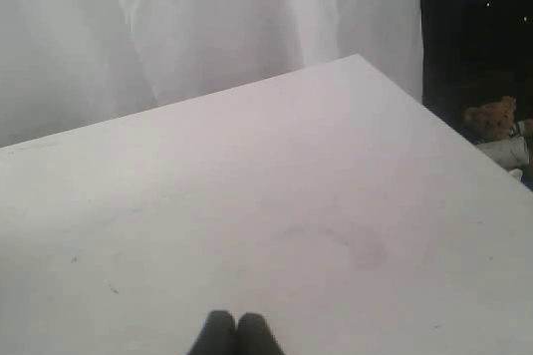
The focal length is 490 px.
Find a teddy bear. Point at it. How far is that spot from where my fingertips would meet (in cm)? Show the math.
Where the fingertips would meet: at (234, 348), depth ≈ 12.0 cm
Teddy bear: at (491, 120), depth ≈ 144.6 cm
Forward = object depth − fingertip depth = 144.6 − 12.0 = 132.6 cm
Right of the fingertips ≈ 74.3 cm
Down from the fingertips ≈ -31.8 cm
Straight-line distance = √(forward² + right² + down²) = √(132.6² + 74.3² + (-31.8)²) = 155.3 cm
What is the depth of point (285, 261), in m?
0.384
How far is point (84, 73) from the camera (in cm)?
72.3
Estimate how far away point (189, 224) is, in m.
0.450
